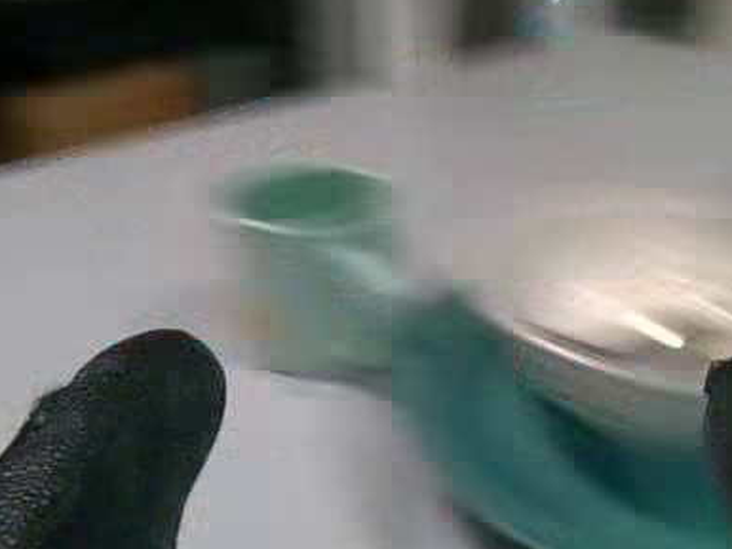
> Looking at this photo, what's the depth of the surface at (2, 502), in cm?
6 centimeters
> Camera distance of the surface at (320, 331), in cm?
35 centimeters
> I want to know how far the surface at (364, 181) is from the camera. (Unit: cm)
37 centimeters
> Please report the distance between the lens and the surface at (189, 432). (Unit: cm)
9 centimeters
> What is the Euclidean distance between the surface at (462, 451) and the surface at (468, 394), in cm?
3 centimeters
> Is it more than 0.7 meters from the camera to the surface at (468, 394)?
No
